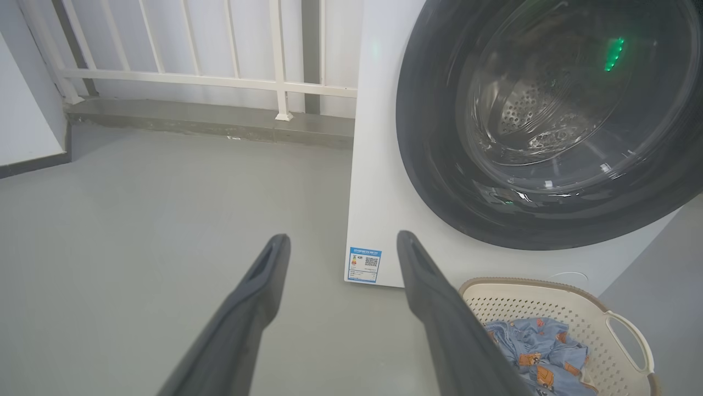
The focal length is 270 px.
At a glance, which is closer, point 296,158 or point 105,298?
point 105,298

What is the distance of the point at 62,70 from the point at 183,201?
0.94 m

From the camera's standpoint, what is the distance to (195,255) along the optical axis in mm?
646

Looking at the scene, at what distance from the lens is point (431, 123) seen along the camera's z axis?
0.37 metres

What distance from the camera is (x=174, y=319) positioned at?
1.692 feet

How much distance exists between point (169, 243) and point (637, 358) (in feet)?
3.10

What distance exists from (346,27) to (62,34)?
3.803ft

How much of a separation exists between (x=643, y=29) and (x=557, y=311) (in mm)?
475

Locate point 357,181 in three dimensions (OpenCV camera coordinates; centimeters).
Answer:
(1.4, -1.5, 44.8)

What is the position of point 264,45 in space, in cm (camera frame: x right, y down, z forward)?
(-33.9, -58.6, 107.9)

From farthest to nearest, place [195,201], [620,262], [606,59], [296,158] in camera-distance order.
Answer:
[296,158], [195,201], [620,262], [606,59]

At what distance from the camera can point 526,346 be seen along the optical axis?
18.19 inches

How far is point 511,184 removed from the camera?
1.434 ft

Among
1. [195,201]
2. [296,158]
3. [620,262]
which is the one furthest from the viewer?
[296,158]

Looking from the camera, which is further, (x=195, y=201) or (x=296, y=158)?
(x=296, y=158)

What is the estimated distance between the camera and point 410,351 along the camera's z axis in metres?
0.51

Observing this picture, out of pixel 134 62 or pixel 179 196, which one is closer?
pixel 179 196

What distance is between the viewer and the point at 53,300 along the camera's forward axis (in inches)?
20.32

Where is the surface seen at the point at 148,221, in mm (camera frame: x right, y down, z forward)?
(-544, 83, 725)

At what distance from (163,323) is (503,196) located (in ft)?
2.14

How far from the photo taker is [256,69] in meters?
1.14

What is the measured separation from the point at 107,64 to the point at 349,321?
4.762ft

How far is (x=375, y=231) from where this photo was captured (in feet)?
1.65
